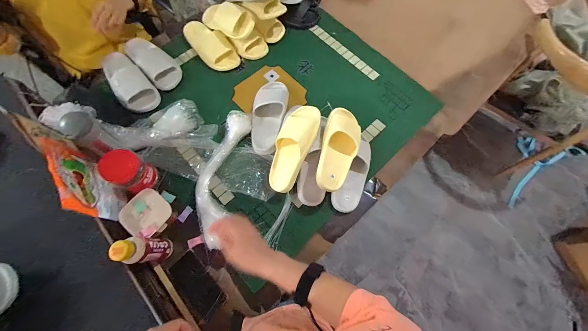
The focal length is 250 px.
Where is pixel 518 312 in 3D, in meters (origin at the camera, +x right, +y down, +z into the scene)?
(1.110, 0.725, 1.220)

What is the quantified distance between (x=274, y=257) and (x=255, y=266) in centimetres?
3.5

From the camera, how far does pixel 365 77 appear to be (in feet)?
2.958

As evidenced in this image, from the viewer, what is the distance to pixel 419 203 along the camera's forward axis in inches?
55.75

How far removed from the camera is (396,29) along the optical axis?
1.022 metres

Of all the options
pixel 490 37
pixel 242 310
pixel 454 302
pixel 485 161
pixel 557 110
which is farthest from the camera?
pixel 485 161

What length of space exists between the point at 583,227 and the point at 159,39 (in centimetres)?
220.2

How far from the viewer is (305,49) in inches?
37.87

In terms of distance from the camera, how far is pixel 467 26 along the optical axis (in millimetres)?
929

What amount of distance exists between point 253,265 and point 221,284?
0.270m

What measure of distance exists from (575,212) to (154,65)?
2.263 metres

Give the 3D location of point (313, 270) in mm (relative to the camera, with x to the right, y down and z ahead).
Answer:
(32, 169, 398)

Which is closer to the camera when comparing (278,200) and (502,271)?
(278,200)

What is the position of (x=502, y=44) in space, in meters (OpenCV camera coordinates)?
(0.790, -0.458, 0.933)

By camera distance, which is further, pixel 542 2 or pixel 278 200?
pixel 542 2

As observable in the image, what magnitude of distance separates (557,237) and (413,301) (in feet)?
3.034

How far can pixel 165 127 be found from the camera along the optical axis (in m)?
0.733

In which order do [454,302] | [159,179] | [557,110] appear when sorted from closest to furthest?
[159,179]
[557,110]
[454,302]

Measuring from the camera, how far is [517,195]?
1474mm

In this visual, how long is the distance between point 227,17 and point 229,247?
2.499 ft

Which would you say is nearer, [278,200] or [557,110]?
[278,200]

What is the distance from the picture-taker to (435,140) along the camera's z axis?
0.806m

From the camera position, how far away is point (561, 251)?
1.337 metres
